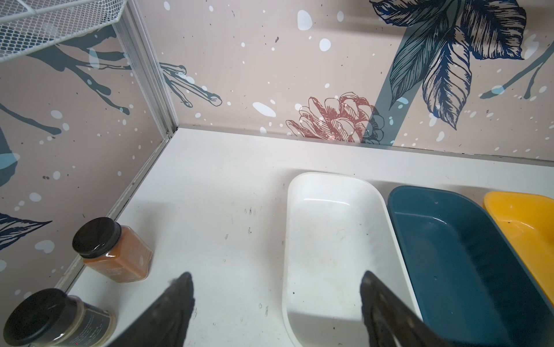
Would panning the wrist camera slightly right bring the orange-filled jar near (112, 249) nearer the image centre?
[a] no
[b] yes
a
Which side should I shove the orange-filled jar near (112, 249) from, right or left, so it slides out of the frame across the closer side edge?
[a] right
[b] left
a
If this image were displayed mirrored, would the dark-labelled jar near (52, 319) show up on the left or right half?
[a] left
[b] right
b
Would the centre of the photo get closer to the dark-labelled jar near (52, 319) if the dark-labelled jar near (52, 319) were nudged slightly rightward?
[a] no
[b] yes
b
